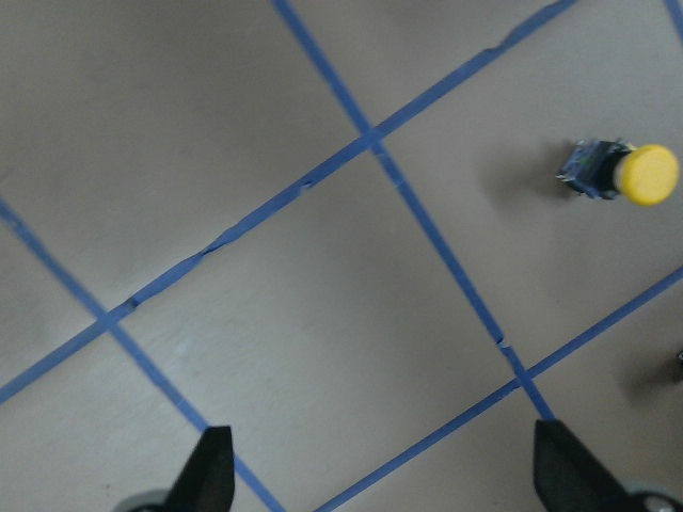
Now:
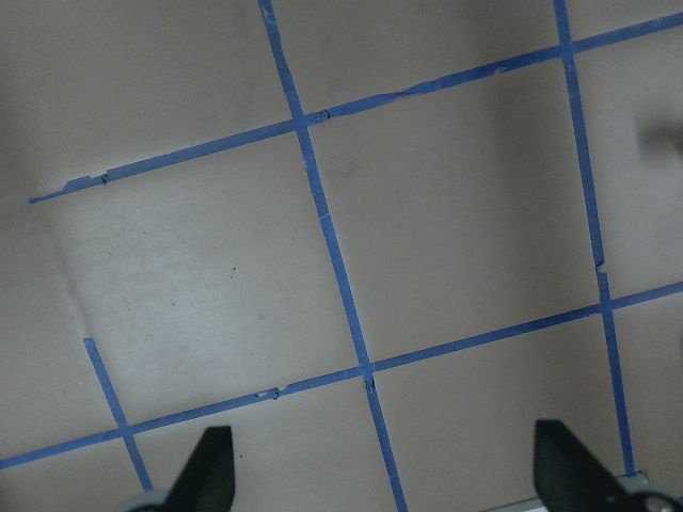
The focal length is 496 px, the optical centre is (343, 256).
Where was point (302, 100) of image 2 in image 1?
[99, 297]
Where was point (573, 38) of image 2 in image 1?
[374, 124]
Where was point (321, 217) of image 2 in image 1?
[176, 404]
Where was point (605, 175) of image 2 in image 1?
[469, 250]
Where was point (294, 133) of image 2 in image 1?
[107, 334]
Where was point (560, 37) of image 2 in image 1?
[359, 128]
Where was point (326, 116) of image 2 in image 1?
[133, 305]
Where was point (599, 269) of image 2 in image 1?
[501, 345]
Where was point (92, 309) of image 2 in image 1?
out of view
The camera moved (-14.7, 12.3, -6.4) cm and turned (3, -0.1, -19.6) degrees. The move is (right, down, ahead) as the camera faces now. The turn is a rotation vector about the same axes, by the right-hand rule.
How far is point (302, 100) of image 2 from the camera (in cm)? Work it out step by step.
In image 1: (99, 297)
Lens distortion: small
Without the rotation = (99, 297) rotated by (-3, 0.1, 19.6) degrees = (96, 238)
Parallax in x = 96 - 302 = -206 px
Pixels from centre = 96 - 343 = -247 px
Depth = (focal length * move right - pixels from centre * move ahead) / parallax = (496 * (-14.7) - (-247) * (-6.4)) / (-206) = (-7291.2 - 1580.8) / (-206) = -8872 / (-206) = 43.1 cm
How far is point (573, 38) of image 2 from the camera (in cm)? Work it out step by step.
In image 1: (374, 124)
Lens distortion: small
Without the rotation = (374, 124) rotated by (-3, 0.1, 19.6) degrees = (412, 169)
Parallax in x = 412 - 573 = -161 px
Pixels from centre = 412 - 343 = 69 px
Depth = (focal length * move right - pixels from centre * move ahead) / parallax = (496 * (-14.7) - 69 * (-6.4)) / (-161) = (-7291.2 - (-441.6)) / (-161) = -6849.6 / (-161) = 42.5 cm
